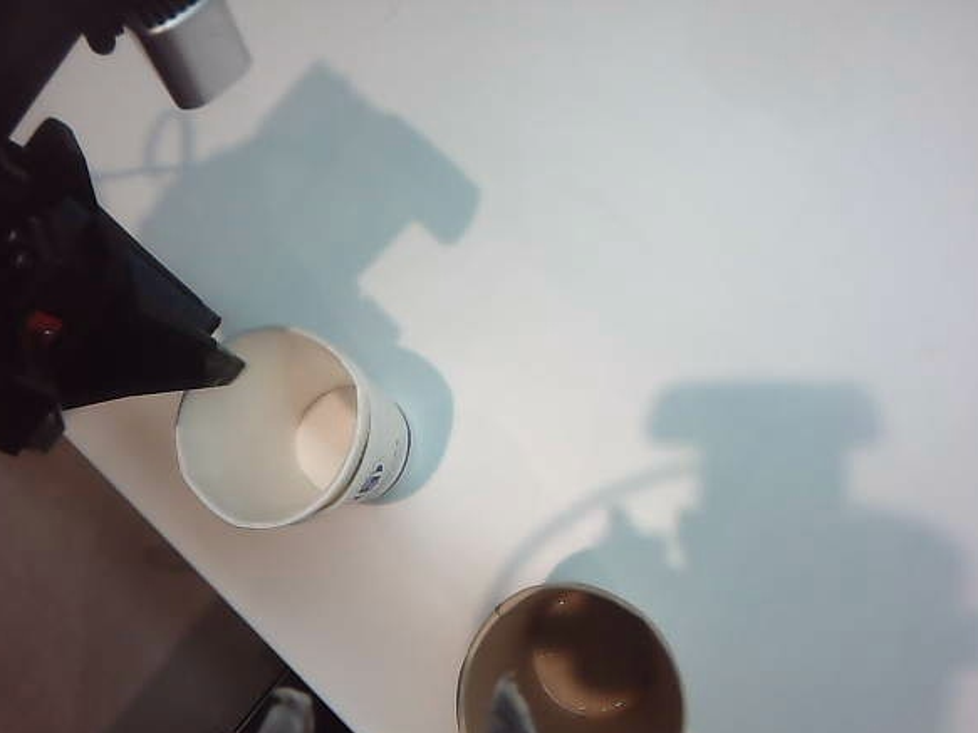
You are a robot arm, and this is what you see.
Left or right of the claw is the white cup at pixel 294,440?
left
With respect to the gripper, is the brown cup at pixel 593,670 located on the left or on the right?
right
How far in front of the tool tip does the white cup at pixel 294,440 sit along the gripper's axis, ignoring sideways offset in cm?
25.4
Advance the TCP 9 centimetres along its approach direction: would it remain short of the brown cup at pixel 593,670? Reply YES or NO.
YES
